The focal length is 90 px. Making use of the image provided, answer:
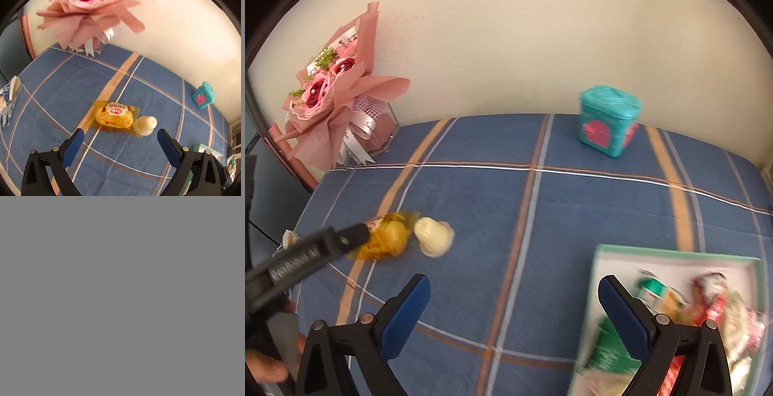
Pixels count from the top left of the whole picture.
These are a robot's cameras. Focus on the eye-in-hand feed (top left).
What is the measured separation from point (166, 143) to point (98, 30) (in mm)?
237

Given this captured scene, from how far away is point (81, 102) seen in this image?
0.207 metres

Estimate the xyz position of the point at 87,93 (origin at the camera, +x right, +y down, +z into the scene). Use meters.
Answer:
(-0.082, -0.024, 0.220)

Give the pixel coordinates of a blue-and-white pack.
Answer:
[7,102]

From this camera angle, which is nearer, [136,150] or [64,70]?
[136,150]

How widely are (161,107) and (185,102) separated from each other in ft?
0.390

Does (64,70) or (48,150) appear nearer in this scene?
(48,150)

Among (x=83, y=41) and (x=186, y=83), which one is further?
(x=186, y=83)

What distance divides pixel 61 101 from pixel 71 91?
0.037 meters

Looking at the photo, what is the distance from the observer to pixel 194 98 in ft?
0.917

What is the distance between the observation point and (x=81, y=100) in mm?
209

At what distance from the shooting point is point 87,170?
0.465 feet

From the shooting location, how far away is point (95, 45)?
280 mm

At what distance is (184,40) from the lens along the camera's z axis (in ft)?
0.785

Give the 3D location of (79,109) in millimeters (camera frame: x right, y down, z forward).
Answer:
(-93, 13, 198)

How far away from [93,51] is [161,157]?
14.02 inches

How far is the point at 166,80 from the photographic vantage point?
29.8 centimetres

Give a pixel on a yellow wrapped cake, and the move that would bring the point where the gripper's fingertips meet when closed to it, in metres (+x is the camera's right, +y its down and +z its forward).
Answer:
(115,118), offset (-0.008, -0.008, 0.034)

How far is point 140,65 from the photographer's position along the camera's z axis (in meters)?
0.310

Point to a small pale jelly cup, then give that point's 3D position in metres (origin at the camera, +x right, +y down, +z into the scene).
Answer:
[147, 124], at (0.055, 0.042, 0.176)
